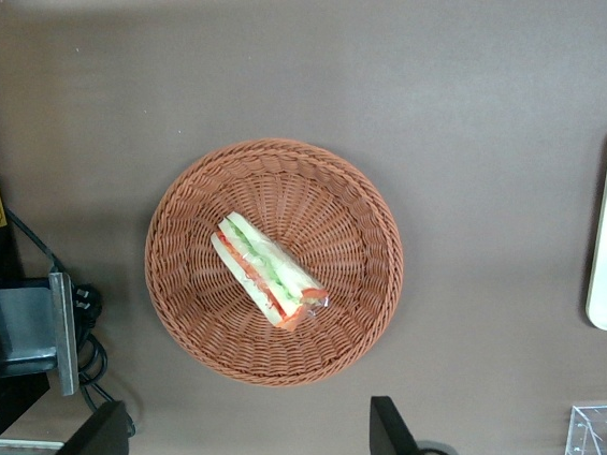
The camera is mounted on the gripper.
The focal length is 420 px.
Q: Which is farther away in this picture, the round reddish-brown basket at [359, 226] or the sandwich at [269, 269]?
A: round reddish-brown basket
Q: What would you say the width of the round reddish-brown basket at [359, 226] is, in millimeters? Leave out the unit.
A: 294
